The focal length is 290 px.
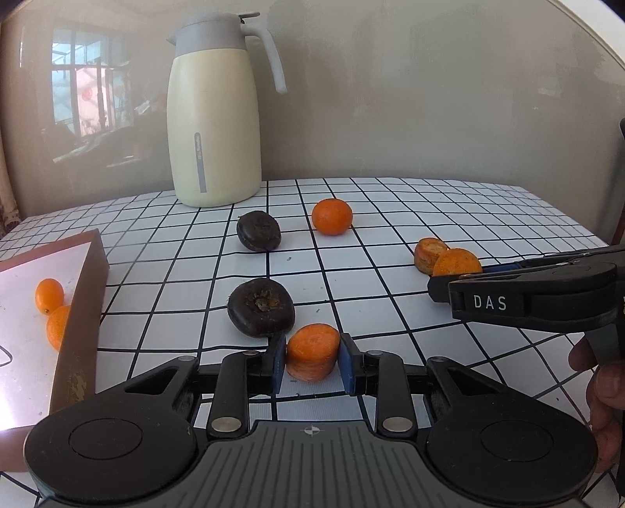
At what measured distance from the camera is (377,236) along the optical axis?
1.006 ft

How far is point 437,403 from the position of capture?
0.075 metres

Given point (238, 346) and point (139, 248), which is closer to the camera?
point (238, 346)

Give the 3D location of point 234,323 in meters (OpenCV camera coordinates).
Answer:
(-0.049, 0.034, 0.177)

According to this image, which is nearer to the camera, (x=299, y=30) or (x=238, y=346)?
(x=238, y=346)

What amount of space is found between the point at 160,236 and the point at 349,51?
1.357 feet

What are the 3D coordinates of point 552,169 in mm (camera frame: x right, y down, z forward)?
(633, -264, 543)

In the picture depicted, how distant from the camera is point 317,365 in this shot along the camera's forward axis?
133 mm

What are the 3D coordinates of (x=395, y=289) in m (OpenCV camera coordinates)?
(0.067, 0.016, 0.230)

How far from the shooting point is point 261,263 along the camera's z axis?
26.0cm

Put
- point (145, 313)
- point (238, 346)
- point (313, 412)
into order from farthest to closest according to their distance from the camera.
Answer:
point (145, 313)
point (238, 346)
point (313, 412)

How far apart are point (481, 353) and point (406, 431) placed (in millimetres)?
147

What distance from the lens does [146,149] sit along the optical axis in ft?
1.409

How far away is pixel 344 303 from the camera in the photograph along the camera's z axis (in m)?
0.217

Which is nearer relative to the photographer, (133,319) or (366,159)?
(133,319)

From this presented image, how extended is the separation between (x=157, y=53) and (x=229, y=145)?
261 millimetres

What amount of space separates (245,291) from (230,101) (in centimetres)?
26.3

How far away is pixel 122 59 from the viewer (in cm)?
32.8

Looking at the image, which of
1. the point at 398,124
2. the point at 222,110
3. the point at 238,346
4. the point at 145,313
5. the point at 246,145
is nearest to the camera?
the point at 238,346

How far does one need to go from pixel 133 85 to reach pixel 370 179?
1.510 ft

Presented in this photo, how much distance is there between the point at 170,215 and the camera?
355mm

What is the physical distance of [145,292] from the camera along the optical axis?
222mm

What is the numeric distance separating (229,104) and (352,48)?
24.9cm
